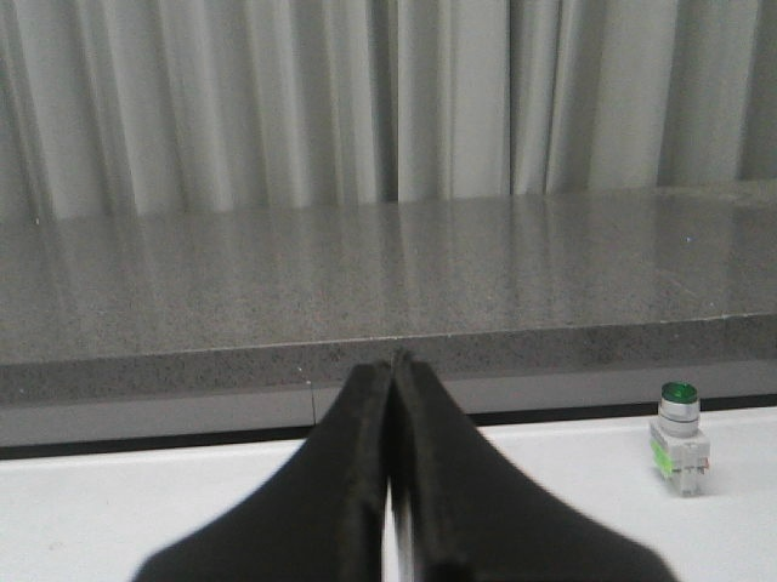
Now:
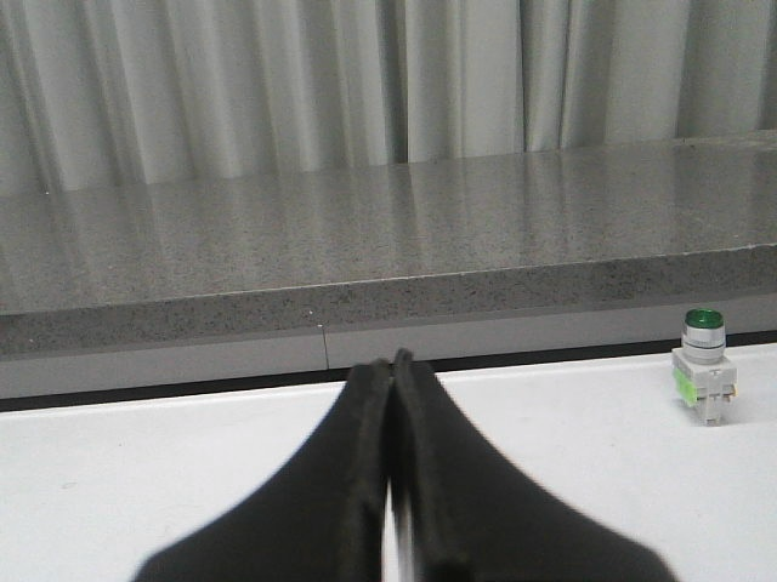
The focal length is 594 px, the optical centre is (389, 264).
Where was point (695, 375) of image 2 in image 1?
[670, 447]
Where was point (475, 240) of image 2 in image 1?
[462, 297]
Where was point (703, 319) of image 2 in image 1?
[678, 393]
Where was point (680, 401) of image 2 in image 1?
[657, 471]
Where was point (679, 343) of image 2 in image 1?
[656, 411]
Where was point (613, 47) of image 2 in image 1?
[598, 98]
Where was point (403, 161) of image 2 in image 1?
[393, 200]
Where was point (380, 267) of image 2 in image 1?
[369, 325]
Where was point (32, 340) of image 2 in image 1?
[22, 391]
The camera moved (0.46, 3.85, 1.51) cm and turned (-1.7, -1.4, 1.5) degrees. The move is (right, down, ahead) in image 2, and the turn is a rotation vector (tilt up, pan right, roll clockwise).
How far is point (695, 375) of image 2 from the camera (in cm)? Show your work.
Match in image 1: (670, 447)
Lens distortion: small
Without the rotation = (670, 447) rotated by (1.7, 1.4, -1.5) degrees = (690, 422)
Parallax in y = 422 - 375 = 47 px
Pixels from centre = 422 - 264 = 158 px
Depth = (focal length * move down - pixels from centre * move ahead) / parallax = (594 * 3.85 - 158 * 1.51) / 47 = (2286.9 - 238.58) / 47 = 2048.32 / 47 = 43.6 cm
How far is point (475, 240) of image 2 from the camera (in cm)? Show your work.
Match in image 1: (462, 297)
Lens distortion: small
Without the rotation = (462, 297) rotated by (1.7, 1.4, -1.5) degrees = (477, 277)
Parallax in y = 277 - 240 = 37 px
Pixels from centre = 277 - 264 = 13 px
Depth = (focal length * move down - pixels from centre * move ahead) / parallax = (594 * 3.85 - 13 * 1.51) / 37 = (2286.9 - 19.63) / 37 = 2267.27 / 37 = 61.3 cm
